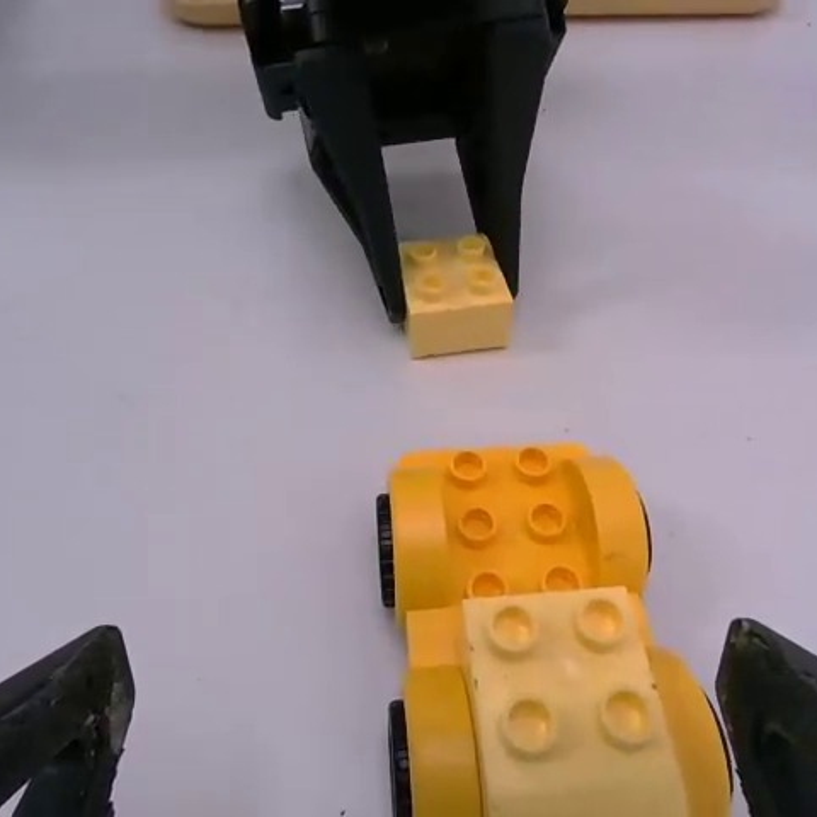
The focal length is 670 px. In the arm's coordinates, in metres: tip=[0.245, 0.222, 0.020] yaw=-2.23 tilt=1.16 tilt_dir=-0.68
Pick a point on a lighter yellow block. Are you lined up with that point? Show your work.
Lighter yellow block: pixel (569, 722)
Spot straight below the gripper: (422, 717)
Gap right in the picture ≈ 0.024 m
Gap up in the picture ≈ -0.003 m
Picture right, in the arm's axes = (cos(yaw), sin(yaw)) = (cos(-2.23), sin(-2.23)) = (-0.612, -0.790)
Picture up, in the arm's axes = (-sin(yaw), cos(yaw)) = (0.790, -0.612)
Move = gap right * picture right + gap up * picture up = 0.024 * (-0.612, -0.790) + (-0.003) * (0.790, -0.612) = (-0.017, -0.017) m
Target = tip + move = (0.245, 0.222) + (-0.017, -0.017) = (0.228, 0.205) m
Length of the move = sqrt((-0.017)^2 + (-0.017)^2) = 0.024 m
Lined up (within 0.02 m)? 0.024 >= 0.02, so no
